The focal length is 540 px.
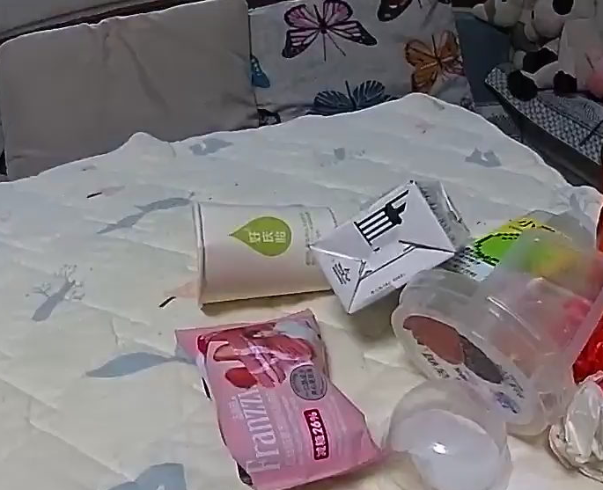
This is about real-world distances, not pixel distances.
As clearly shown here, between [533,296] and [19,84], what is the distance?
118.5cm

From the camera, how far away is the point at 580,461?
19.8 cm

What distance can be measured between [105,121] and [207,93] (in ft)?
0.75

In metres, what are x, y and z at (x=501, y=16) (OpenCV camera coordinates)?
(0.562, -0.664, 1.364)

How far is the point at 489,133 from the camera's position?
60.4 centimetres

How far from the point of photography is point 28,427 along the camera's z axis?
0.848 ft

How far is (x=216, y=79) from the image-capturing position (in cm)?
116.1

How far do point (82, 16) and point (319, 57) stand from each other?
3.358ft

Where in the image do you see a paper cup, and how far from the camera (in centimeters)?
(258,249), 30.2 centimeters

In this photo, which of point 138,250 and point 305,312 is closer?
point 305,312

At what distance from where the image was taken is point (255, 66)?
1.19 m

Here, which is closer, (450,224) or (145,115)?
(450,224)

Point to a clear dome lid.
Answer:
(447, 447)

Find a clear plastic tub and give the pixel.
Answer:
(504, 324)

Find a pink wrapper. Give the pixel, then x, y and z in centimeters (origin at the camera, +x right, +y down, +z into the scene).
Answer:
[289,407], at (-0.5, 6.7, 21.7)

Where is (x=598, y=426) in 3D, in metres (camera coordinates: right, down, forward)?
(0.126, 0.068, 0.193)

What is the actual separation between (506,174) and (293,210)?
0.28 m

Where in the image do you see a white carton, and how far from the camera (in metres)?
(386,253), 0.260 metres

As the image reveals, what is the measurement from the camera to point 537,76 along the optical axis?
129.6 centimetres

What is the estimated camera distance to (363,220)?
26.0cm

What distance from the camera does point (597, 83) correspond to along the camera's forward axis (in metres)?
1.17

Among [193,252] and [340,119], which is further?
[340,119]
